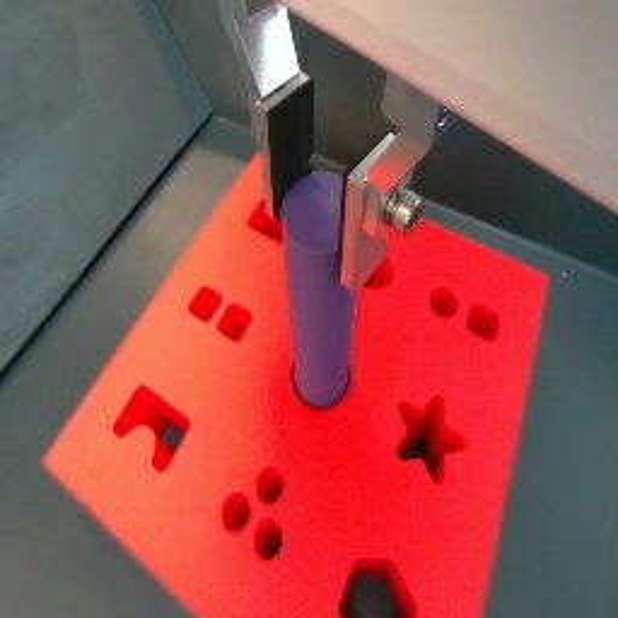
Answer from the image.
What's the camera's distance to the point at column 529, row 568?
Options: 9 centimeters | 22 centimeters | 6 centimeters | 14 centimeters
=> 22 centimeters
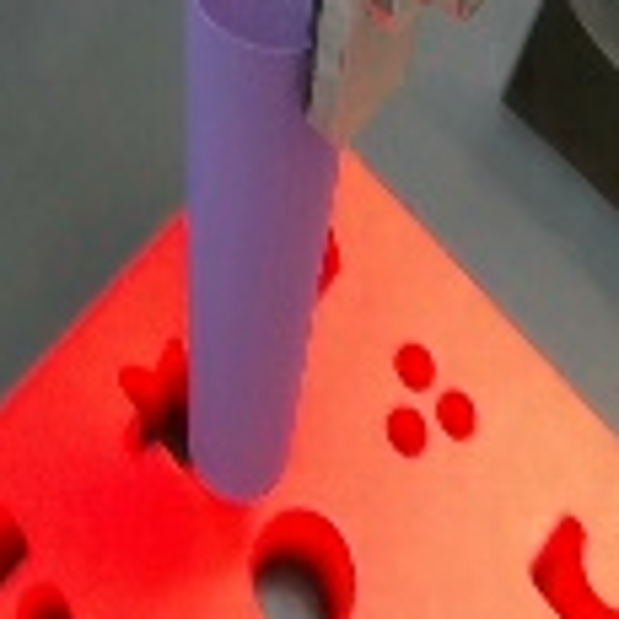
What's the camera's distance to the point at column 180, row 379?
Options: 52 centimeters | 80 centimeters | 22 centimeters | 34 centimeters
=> 34 centimeters
